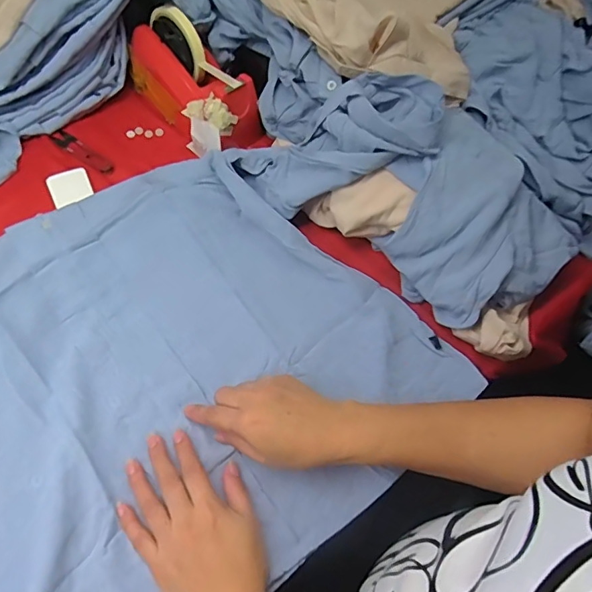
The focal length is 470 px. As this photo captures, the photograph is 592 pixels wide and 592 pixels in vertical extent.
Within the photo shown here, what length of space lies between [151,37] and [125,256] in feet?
0.936

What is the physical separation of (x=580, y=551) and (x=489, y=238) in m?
0.318

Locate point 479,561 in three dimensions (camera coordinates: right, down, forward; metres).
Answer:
(0.104, 0.151, 0.273)

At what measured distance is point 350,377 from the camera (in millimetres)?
479

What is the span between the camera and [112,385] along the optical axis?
0.451 meters

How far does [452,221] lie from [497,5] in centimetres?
33.9

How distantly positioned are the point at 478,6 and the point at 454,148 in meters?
0.246

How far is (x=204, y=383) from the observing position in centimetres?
46.2

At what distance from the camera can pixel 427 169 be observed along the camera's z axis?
0.481m

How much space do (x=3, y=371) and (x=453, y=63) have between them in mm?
573

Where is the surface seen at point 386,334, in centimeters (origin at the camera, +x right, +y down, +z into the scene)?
(9.5, 4.0, 50.2)

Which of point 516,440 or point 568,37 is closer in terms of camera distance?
point 516,440

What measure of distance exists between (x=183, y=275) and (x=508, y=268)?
336 mm

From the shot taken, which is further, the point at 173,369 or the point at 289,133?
the point at 289,133

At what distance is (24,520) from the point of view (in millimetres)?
391

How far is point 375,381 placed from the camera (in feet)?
1.564

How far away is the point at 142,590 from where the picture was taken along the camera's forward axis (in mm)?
375

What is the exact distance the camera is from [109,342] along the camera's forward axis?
47.1 cm

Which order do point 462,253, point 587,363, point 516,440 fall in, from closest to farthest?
point 516,440, point 462,253, point 587,363

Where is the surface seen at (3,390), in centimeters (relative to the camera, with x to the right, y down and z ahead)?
(-27.2, 8.8, 42.4)

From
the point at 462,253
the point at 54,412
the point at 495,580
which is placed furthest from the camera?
the point at 462,253

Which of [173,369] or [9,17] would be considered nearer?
[173,369]

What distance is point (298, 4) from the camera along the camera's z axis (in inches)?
20.06
